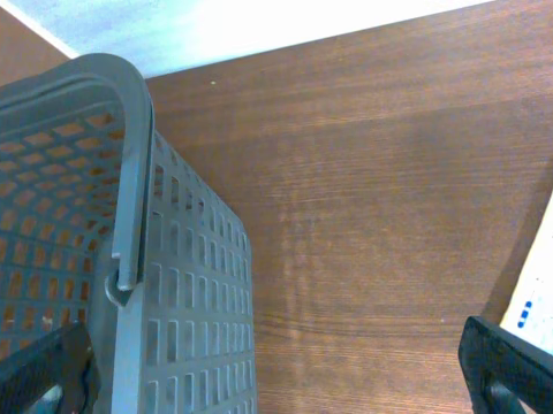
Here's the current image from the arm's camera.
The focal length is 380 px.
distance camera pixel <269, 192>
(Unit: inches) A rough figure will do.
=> 20
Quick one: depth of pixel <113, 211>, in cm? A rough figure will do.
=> 52
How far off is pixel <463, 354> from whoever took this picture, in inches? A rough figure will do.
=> 4
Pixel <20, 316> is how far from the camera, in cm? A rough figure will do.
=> 42
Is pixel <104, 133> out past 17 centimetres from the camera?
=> yes
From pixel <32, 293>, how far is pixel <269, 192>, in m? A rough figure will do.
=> 0.31
